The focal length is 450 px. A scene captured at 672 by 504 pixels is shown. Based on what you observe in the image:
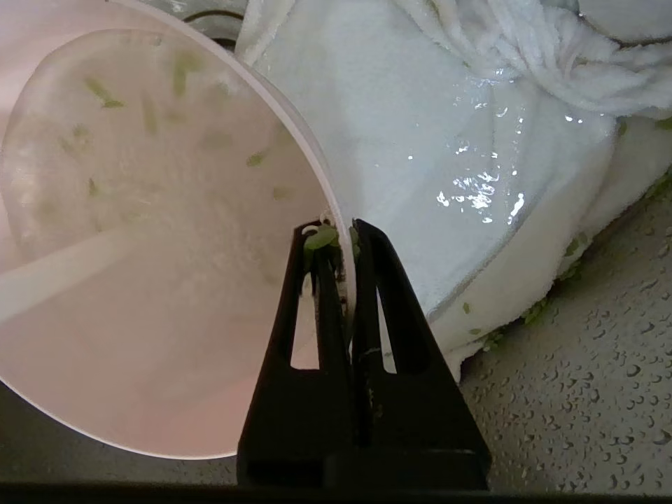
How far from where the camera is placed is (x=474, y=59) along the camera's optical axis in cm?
26.6

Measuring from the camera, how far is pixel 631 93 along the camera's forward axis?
0.827ft

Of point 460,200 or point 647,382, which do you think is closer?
point 647,382

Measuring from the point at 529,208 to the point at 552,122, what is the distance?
2.14 inches

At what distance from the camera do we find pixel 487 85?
10.77 inches

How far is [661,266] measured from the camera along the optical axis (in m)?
0.26

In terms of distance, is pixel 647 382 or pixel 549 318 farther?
pixel 549 318

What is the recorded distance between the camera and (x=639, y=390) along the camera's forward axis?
0.22 m

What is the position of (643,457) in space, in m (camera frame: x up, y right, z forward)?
(-0.087, 0.130, 0.202)

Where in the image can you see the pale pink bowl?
(80, 330)

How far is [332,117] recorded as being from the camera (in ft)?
0.97

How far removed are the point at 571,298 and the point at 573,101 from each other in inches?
4.85

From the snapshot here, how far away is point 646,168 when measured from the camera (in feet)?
0.92

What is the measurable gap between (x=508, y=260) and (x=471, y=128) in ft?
0.31

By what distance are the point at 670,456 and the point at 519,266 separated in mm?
144

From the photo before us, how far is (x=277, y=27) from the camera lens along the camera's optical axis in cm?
27.9

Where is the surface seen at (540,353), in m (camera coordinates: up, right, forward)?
(-0.066, 0.131, 0.303)
